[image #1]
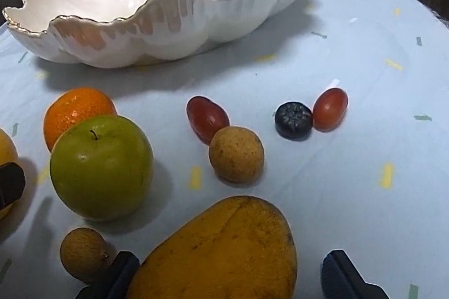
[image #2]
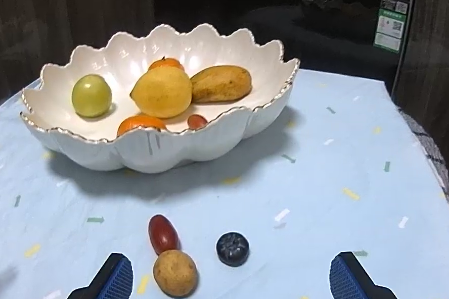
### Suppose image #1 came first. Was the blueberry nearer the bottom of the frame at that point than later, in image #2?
No.

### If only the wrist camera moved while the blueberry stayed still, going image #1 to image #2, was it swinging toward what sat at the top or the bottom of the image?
The top.

